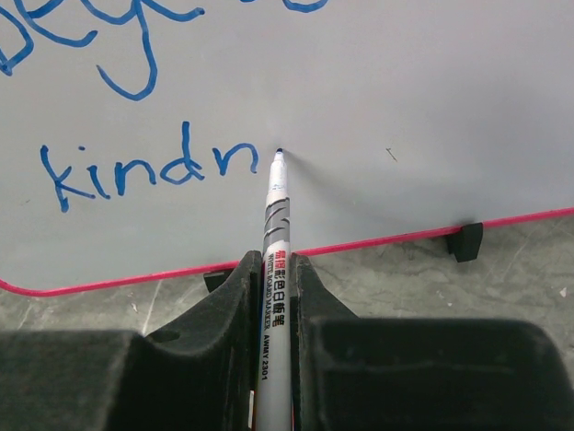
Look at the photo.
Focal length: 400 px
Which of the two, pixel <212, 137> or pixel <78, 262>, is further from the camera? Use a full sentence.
Between pixel <78, 262> and pixel <212, 137>, the one that lies farther from the camera is pixel <78, 262>.
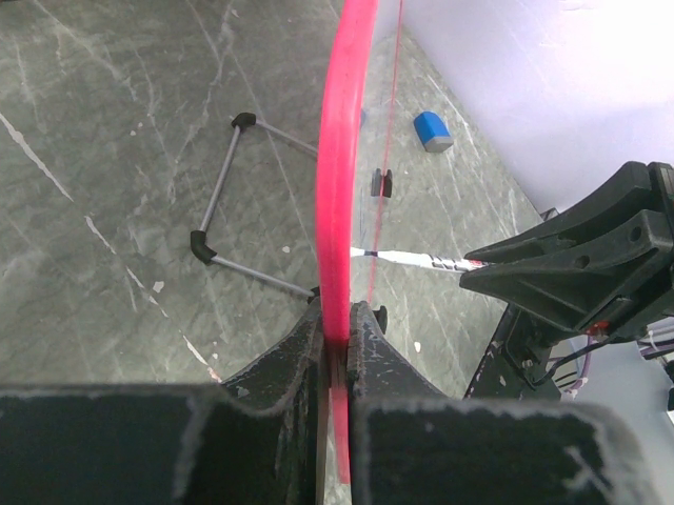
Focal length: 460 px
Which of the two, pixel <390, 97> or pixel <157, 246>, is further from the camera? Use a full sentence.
Between pixel <157, 246> and pixel <390, 97>, the one that lies farther from the camera is pixel <390, 97>.
